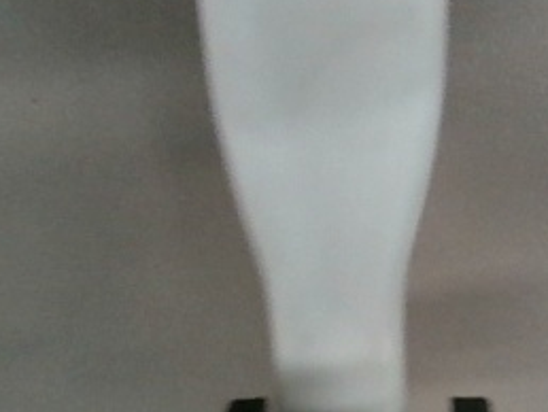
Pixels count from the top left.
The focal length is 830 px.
If I'm looking through this camera, how far away is the spot @ (323, 54)?
Answer:
120 millimetres.
Which is further off, the spot at pixel (134, 37) or the spot at pixel (258, 211)?
Answer:
The spot at pixel (134, 37).
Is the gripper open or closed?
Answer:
Open, with its dark tips apart
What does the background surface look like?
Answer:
Plain, blurry greyish-brown surface
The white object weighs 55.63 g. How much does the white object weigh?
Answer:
The white object weighs 55.63 g.
Camera-wise, the spot at pixel (400, 362) or the spot at pixel (111, 151), which is closer?
Answer:
The spot at pixel (400, 362).
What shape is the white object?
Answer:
Long, narrowing toward the bottom
